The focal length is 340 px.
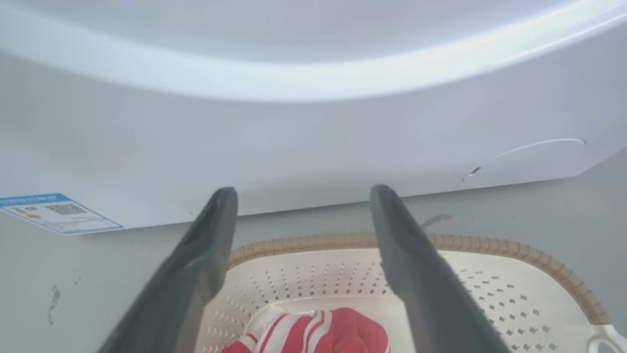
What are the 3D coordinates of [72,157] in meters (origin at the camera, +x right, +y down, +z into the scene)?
(-0.184, -0.015, 0.257)

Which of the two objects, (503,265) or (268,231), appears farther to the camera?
(268,231)

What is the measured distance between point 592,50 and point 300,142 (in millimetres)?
194

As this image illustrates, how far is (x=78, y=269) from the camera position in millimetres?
410

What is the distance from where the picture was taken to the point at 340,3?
0.181m

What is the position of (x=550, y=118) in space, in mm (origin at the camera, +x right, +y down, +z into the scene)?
(188, -46, 269)

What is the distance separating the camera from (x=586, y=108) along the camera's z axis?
0.846 ft

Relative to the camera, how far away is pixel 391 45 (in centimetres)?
20.8

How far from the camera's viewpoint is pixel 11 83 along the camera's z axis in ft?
0.597

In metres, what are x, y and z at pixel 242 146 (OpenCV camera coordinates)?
(-0.055, -0.023, 0.266)

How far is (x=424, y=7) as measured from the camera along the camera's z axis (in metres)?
0.187

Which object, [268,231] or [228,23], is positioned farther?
[268,231]

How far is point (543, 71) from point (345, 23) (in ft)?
0.424

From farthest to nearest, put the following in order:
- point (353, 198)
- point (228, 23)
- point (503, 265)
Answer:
point (353, 198)
point (503, 265)
point (228, 23)

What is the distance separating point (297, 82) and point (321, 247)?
131 mm

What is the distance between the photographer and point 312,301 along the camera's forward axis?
370 mm

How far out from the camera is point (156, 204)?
0.357 metres

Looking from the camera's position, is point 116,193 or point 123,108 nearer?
point 123,108

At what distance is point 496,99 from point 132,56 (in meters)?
0.233

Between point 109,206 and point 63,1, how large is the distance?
0.237 metres

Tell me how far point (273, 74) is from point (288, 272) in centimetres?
17.7

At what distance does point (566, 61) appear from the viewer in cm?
20.6

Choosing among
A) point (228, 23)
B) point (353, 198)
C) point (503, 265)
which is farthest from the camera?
point (353, 198)
